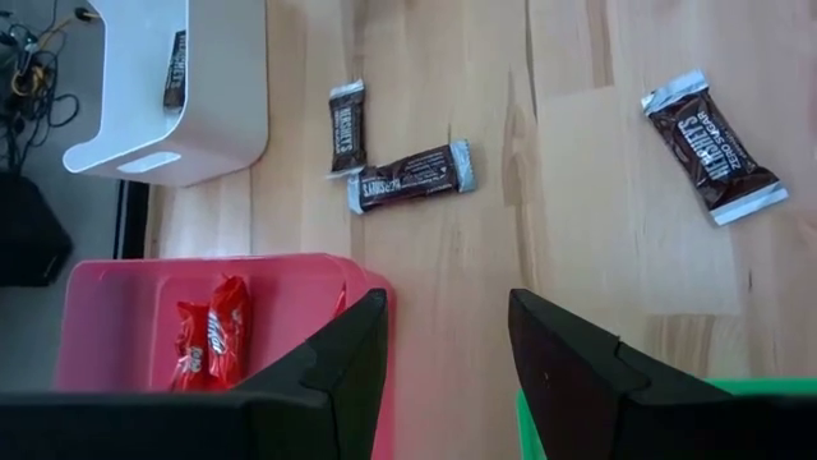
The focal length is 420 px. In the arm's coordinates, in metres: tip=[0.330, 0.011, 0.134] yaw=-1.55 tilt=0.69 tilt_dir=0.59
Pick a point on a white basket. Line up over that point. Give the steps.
White basket: pixel (155, 146)
Going straight down, the gripper lands at: (532, 316)
Offset right in the image ≈ -0.225 m
Offset up in the image ≈ 0.111 m
Image right, in the arm's axes = (cos(yaw), sin(yaw)) = (cos(-1.55), sin(-1.55)) = (0.021, -1.000)
Image up, in the arm's axes = (-sin(yaw), cos(yaw)) = (1.000, 0.021)
Move = offset right × image right + offset up × image up = -0.225 × (0.021, -1.000) + 0.111 × (1.000, 0.021) = (0.106, 0.227) m
New position = tip + move = (0.330, 0.011) + (0.106, 0.227) = (0.436, 0.238) m
Length of the move = √(0.106² + 0.227²) = 0.251 m
Lined up already (within 0.02 m)? 0.251 ≥ 0.02, so no
